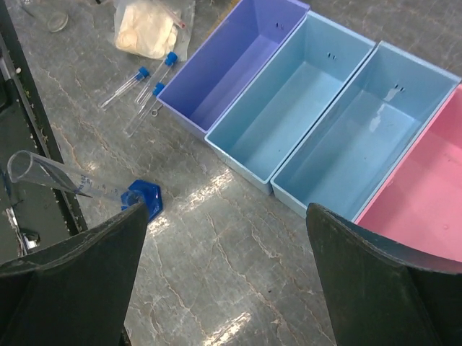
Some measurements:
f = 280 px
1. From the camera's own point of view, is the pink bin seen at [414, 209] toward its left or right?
right
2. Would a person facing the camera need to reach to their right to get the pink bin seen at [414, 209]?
no
